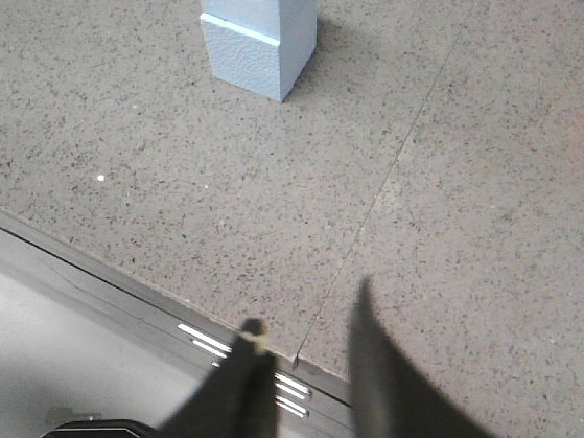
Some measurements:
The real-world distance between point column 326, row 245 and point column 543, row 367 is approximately 5.8 in.
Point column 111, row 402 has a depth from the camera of 42.4 in.
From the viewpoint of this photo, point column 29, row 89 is 15.5 in away.
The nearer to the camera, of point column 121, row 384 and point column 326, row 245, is point column 326, row 245.
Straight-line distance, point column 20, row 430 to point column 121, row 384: 8.2 in.
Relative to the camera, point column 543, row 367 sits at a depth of 11.9 in.
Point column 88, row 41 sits 16.3 in from the camera.
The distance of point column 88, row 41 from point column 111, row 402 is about 34.1 in.
